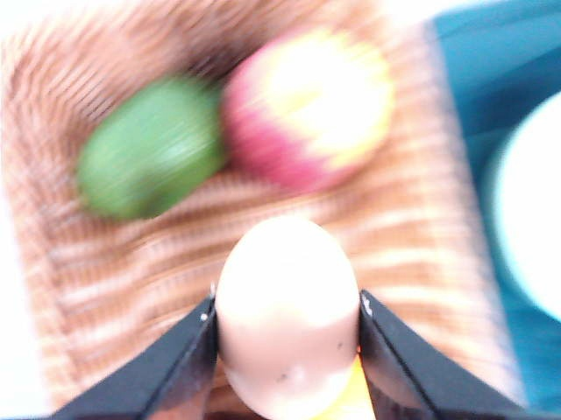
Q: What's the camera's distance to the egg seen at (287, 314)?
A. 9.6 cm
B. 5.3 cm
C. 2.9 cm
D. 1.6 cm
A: A
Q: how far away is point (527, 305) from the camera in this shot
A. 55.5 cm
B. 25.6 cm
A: B
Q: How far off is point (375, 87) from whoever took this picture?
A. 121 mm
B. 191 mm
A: B
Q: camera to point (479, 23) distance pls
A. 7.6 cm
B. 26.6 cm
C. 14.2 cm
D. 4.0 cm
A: B
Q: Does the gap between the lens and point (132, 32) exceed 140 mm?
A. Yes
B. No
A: A
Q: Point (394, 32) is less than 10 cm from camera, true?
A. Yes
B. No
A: B
